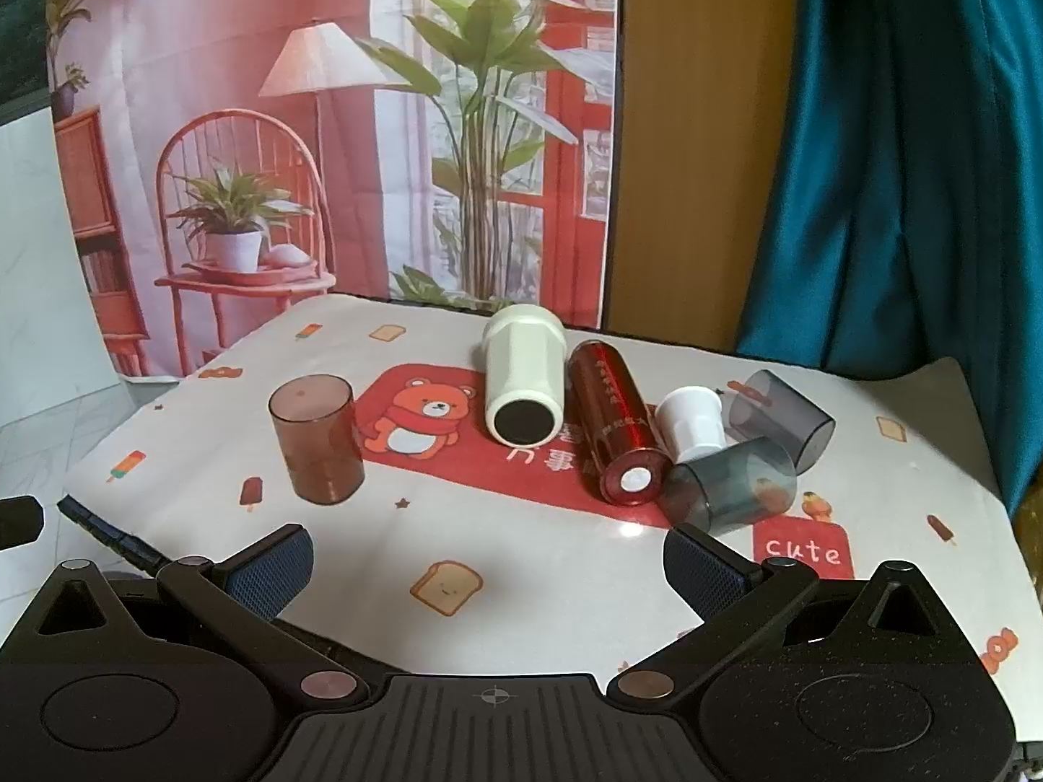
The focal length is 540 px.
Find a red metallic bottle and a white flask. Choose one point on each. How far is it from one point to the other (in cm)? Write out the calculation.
Red metallic bottle: at (613, 432), depth ≈ 41.7 cm
White flask: at (520, 374), depth ≈ 46.1 cm
Difference in the image plane ≈ 8.6 cm
Depth difference = 46.1 − 41.7 = 4.4 cm
Total distance = √(difference in the image plane² + depth difference²) = √(8.6² + 4.4²) = 9.7 cm
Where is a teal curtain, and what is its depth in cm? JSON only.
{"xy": [911, 185], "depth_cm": 38.0}
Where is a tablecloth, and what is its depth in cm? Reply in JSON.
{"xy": [515, 611], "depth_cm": 34.1}
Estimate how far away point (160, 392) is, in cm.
118.6
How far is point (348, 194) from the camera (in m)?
0.86
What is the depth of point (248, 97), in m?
0.77
